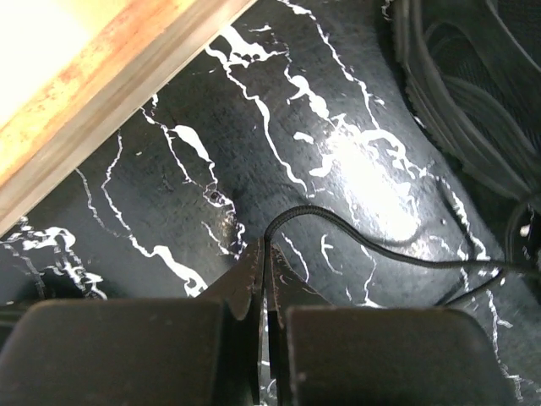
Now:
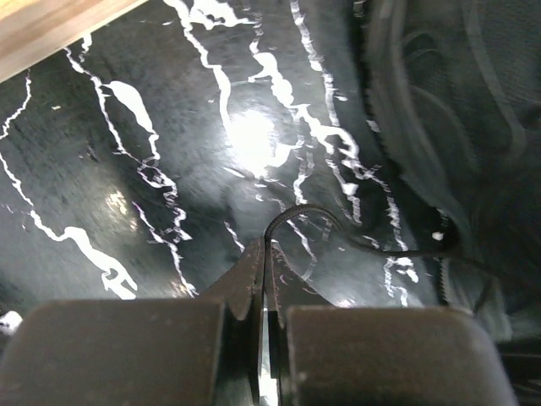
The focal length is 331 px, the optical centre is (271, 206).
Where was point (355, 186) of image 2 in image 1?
[411, 185]
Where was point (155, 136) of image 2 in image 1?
[212, 164]
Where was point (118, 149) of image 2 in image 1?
[186, 179]
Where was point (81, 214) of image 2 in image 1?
[164, 234]
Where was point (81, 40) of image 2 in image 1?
[151, 99]
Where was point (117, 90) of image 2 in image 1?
[180, 132]
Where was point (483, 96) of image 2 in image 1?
[521, 70]
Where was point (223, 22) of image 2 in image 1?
[258, 58]
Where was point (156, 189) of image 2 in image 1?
[219, 209]
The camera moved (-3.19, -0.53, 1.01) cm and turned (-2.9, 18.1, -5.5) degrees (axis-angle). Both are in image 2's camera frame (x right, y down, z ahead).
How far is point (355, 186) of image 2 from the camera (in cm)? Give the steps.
In image 1: (411, 185)
Lens distortion: small
Without the rotation = (411, 185) rotated by (2.9, -18.1, 5.5) degrees = (301, 178)
Parallax in x = 301 - 355 = -54 px
Pixels from centre = 301 - 271 = 30 px
Depth = (focal length × move right - pixels from centre × move ahead) / parallax = (331 × (-3.19) - 30 × 1.01) / (-54) = (-1055.89 - 30.3) / (-54) = -1086.19 / (-54) = 20.1 cm
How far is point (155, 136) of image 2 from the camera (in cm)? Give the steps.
In image 1: (212, 164)
Lens distortion: small
Without the rotation = (212, 164) rotated by (2.9, -18.1, 5.5) degrees = (99, 129)
Parallax in x = 99 - 155 = -56 px
Pixels from centre = 99 - 271 = -172 px
Depth = (focal length × move right - pixels from centre × move ahead) / parallax = (331 × (-3.19) - (-172) × 1.01) / (-56) = (-1055.89 - (-173.72)) / (-56) = -882.17 / (-56) = 15.8 cm
